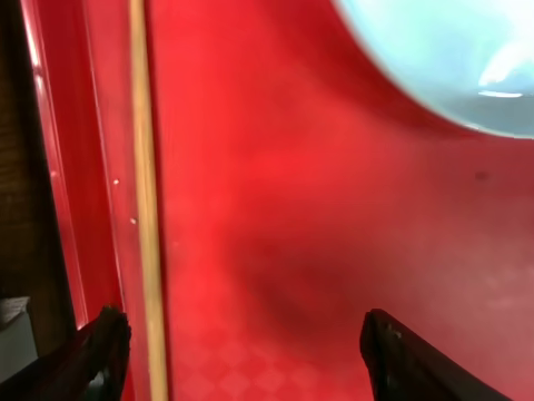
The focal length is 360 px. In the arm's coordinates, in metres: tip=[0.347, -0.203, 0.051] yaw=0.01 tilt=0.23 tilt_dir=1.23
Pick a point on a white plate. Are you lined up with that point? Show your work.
White plate: at (495, 60)
Going straight down, the gripper lands at: (233, 247)
Error right in the picture: about 0.102 m
Error up in the picture: about 0.077 m
Picture right, in the arm's axes = (cos(yaw), sin(yaw)) = (cos(0.01), sin(0.01)) = (1.000, 0.010)
Picture up, in the arm's axes = (-sin(yaw), cos(yaw)) = (-0.010, 1.000)
Move = error right * picture right + error up * picture up = 0.102 * (1.000, 0.010) + 0.077 * (-0.010, 1.000) = (0.101, 0.078) m
New position = tip + move = (0.347, -0.203) + (0.101, 0.078) = (0.448, -0.125) m
Length of the move = sqrt(0.101^2 + 0.078^2) = 0.128 m
Lined up (within 0.02 m)? 0.128 >= 0.02, so no
